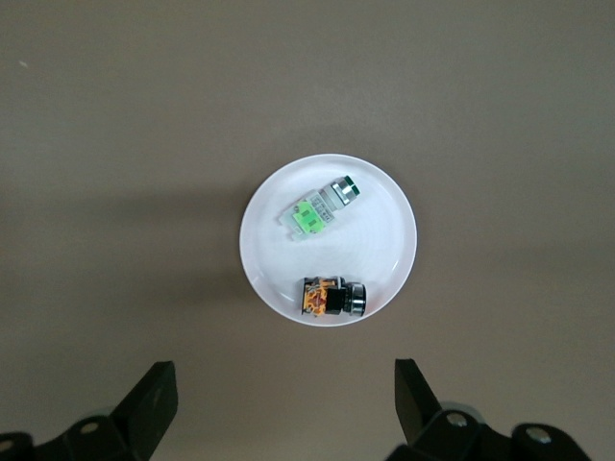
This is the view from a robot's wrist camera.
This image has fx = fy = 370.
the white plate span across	18.4 cm
